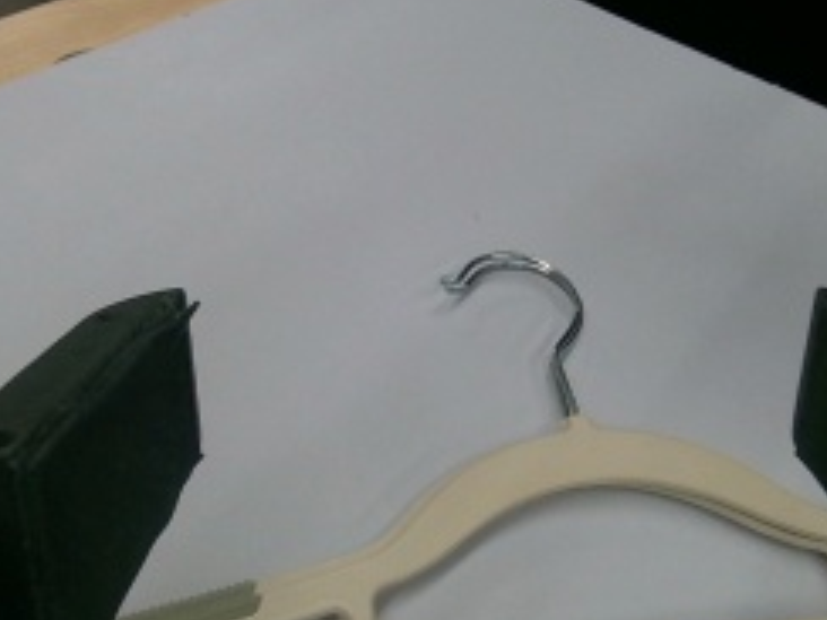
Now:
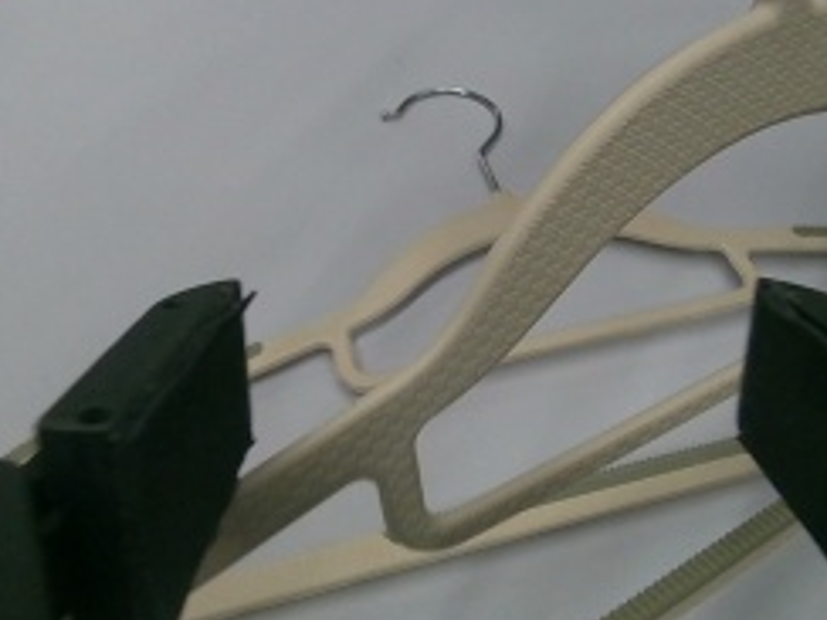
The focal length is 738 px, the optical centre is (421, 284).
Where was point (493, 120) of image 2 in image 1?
[572, 311]
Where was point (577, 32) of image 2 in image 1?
[683, 215]
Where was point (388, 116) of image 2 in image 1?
[450, 286]
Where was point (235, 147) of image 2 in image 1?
[275, 296]
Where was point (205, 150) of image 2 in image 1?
[240, 294]
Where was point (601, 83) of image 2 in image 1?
[704, 285]
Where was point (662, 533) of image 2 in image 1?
out of view
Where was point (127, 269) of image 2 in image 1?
hidden
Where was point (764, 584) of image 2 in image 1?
out of view
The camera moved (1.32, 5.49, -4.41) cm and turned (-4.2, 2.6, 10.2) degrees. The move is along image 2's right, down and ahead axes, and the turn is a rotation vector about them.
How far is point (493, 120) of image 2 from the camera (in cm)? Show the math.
Same point in image 1: (572, 311)
Lens distortion: small
Without the rotation = (572, 311) rotated by (4.2, -2.6, -10.2) degrees = (535, 233)
Disparity in y = 233 − 120 = 113 px
Pixels from centre = 233 − 284 = -51 px
Depth = (focal length × move down − pixels from centre × move ahead) / disparity = (738 × 5.49 − (-51) × (-4.41)) / 113 = (4051.62 − 224.91) / 113 = 3826.71 / 113 = 33.9 cm
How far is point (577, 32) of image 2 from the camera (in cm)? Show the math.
Same point in image 1: (683, 215)
Lens distortion: small
Without the rotation = (683, 215) rotated by (4.2, -2.6, -10.2) degrees = (628, 119)
Disparity in y = 119 − 32 = 87 px
Pixels from centre = 119 − 284 = -165 px
Depth = (focal length × move down − pixels from centre × move ahead) / disparity = (738 × 5.49 − (-165) × (-4.41)) / 87 = (4051.62 − 727.65) / 87 = 3323.97 / 87 = 38.2 cm
